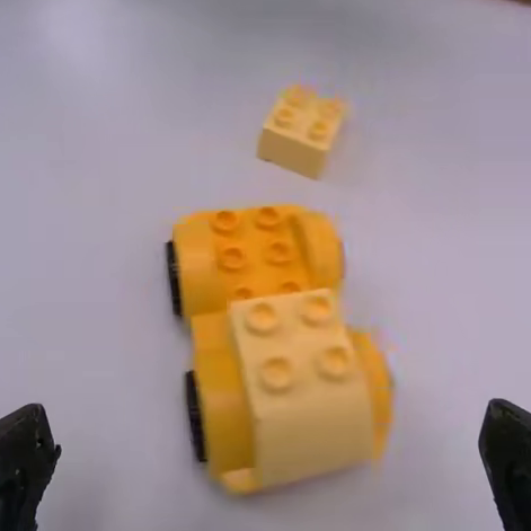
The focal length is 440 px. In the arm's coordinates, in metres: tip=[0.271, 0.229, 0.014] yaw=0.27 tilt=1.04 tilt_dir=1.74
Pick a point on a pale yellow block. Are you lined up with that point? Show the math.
Pale yellow block: at (302, 385)
Going straight down, the gripper lands at: (255, 445)
Gap right in the picture ≈ 0.011 m
Gap up in the picture ≈ 0.014 m
Picture right, in the arm's axes = (cos(yaw), sin(yaw)) = (cos(0.27), sin(0.27)) = (0.964, 0.267)
Picture up, in the arm's axes = (-sin(yaw), cos(yaw)) = (-0.267, 0.964)
Move = gap right · picture right + gap up · picture up = 0.011 · (0.964, 0.267) + 0.014 · (-0.267, 0.964) = (0.007, 0.016) m
Goal = tip + move = (0.271, 0.229) + (0.007, 0.016) = (0.278, 0.245) m
Length of the move = √(0.007² + 0.016²) = 0.017 m
Lined up (within 0.02 m)? 0.017 < 0.02, so yes
